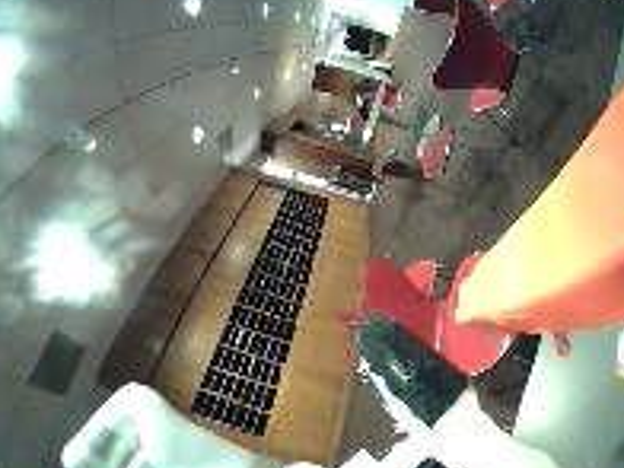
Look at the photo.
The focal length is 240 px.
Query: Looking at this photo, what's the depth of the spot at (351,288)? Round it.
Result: ~3.6 m
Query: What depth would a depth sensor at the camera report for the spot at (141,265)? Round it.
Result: ~2.8 m
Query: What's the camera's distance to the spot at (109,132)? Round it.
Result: ~1.8 m
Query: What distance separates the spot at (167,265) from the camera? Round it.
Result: ~3.2 m
